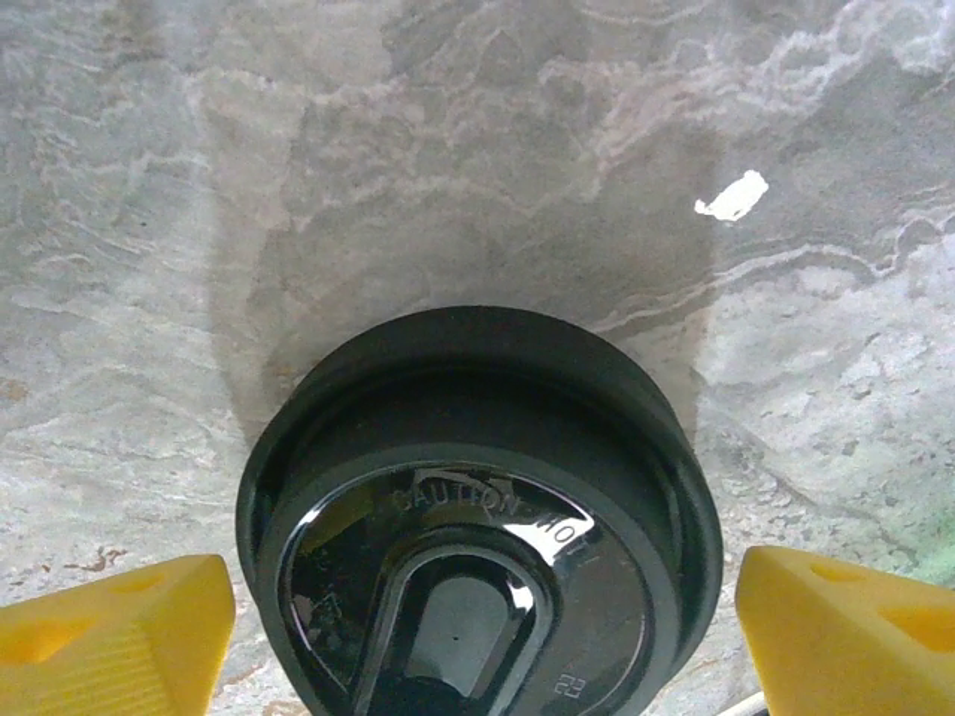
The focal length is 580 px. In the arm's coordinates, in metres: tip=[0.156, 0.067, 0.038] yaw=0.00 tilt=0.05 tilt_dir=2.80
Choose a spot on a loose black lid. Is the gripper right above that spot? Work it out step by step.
Loose black lid: pixel (470, 522)
Going straight down, the gripper lands at: (486, 579)
Error right in the image: about -0.002 m
Error up in the image: about 0.011 m
Image right, in the arm's axes = (cos(yaw), sin(yaw)) = (cos(0.00), sin(0.00)) = (1.000, 0.000)
Image up, in the arm's axes = (-sin(yaw), cos(yaw)) = (0.000, 1.000)
Move = error right * image right + error up * image up = -0.002 * (1.000, 0.000) + 0.011 * (0.000, 1.000) = (-0.002, 0.011) m
Goal = tip + move = (0.156, 0.067) + (-0.002, 0.011) = (0.154, 0.078) m
Distance to move = sqrt((-0.002)^2 + 0.011^2) = 0.011 m
Lined up (within 0.02 m)? 0.011 < 0.02, so yes
